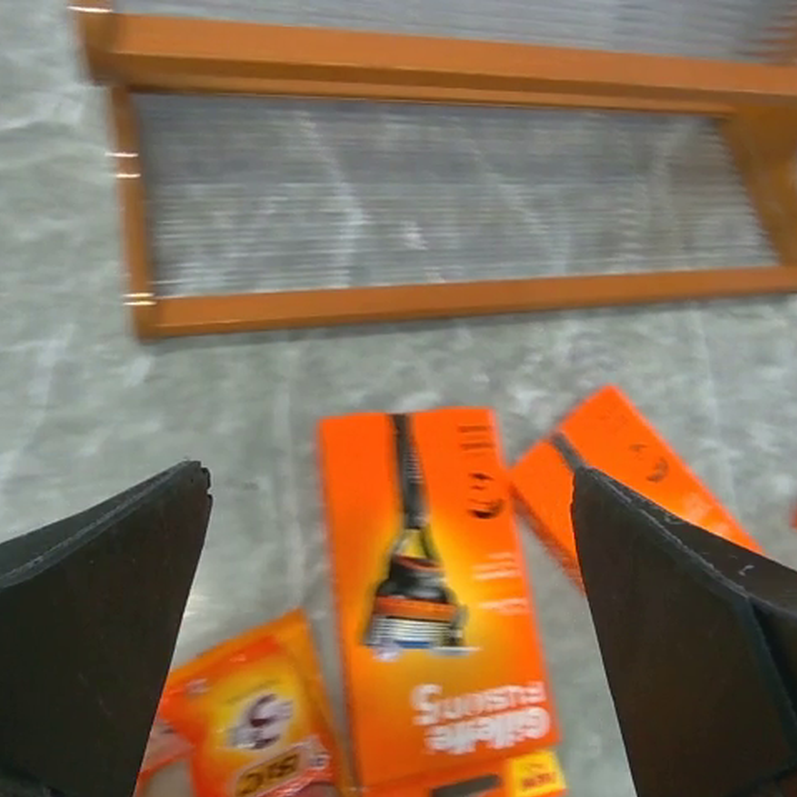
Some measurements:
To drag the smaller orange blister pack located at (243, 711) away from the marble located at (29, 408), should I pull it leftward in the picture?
No.

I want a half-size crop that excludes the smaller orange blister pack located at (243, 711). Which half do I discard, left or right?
Left.

